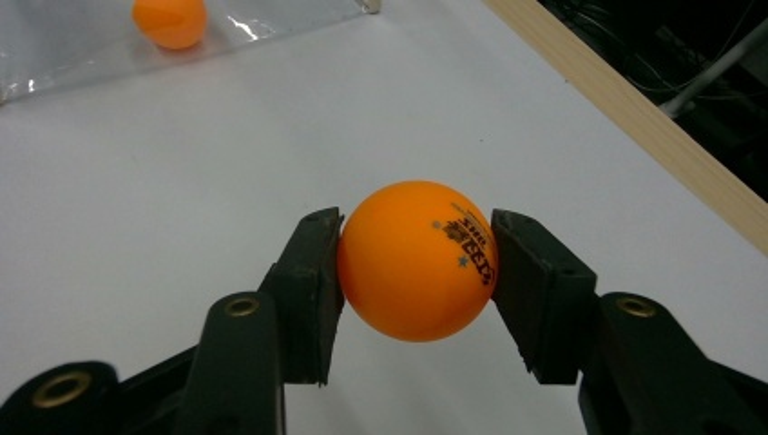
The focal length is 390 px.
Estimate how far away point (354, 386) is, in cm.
17.1
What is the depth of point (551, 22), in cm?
38.2
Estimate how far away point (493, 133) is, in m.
0.26
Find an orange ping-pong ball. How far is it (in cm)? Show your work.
Pixel: (417, 263)
Opposite edges: (360, 204), (473, 317)
Span in the image = √((473 - 360)² + (317 - 204)²) = 160 px
Actual span ≈ 3.6 cm
Depth = focal length × actual span / span in the image = 390 × 3.6 / 160 = 8.8 cm
